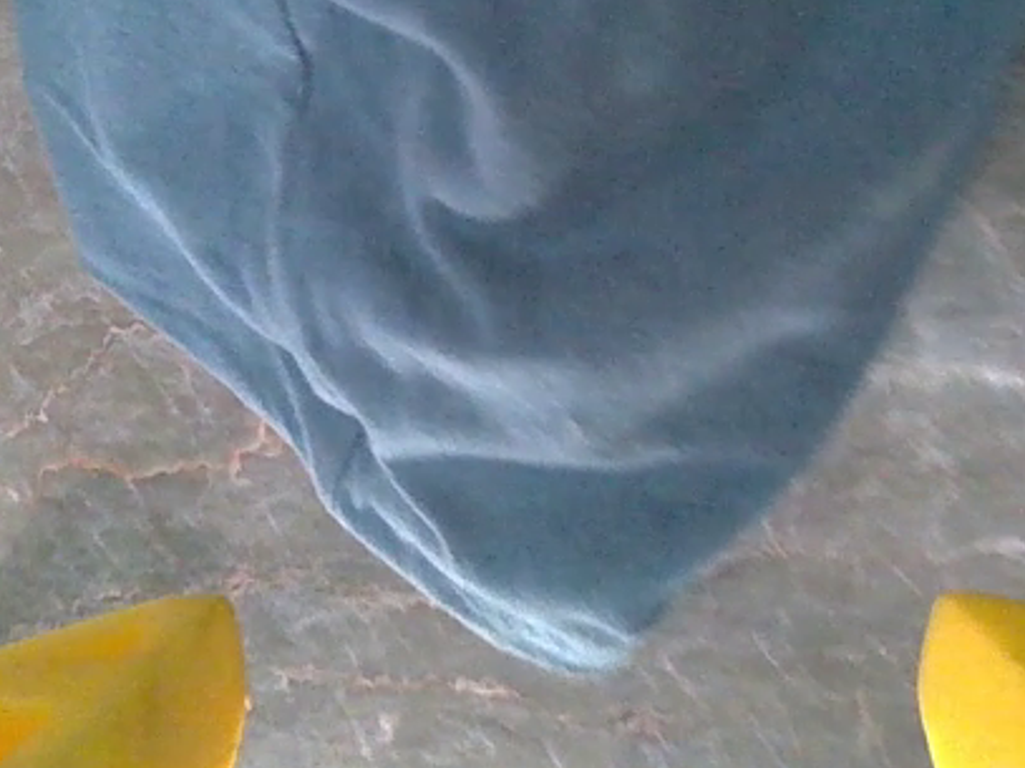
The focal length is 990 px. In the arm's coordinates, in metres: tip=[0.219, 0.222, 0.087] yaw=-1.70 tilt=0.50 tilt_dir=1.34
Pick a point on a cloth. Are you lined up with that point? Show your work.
Cloth: pixel (520, 49)
Spot straight below the gripper: (745, 412)
Error right in the image: about -0.023 m
Error up in the image: about 0.048 m
Image right, in the arm's axes = (cos(yaw), sin(yaw)) = (cos(-1.70), sin(-1.70)) = (-0.129, -0.992)
Image up, in the arm's axes = (-sin(yaw), cos(yaw)) = (0.992, -0.129)
Move = error right * image right + error up * image up = -0.023 * (-0.129, -0.992) + 0.048 * (0.992, -0.129) = (0.051, 0.017) m
Goal = tip + move = (0.219, 0.222) + (0.051, 0.017) = (0.270, 0.239) m
Distance to move = sqrt(0.051^2 + 0.017^2) = 0.054 m
Lined up (within 0.02 m)? 0.054 >= 0.02, so no
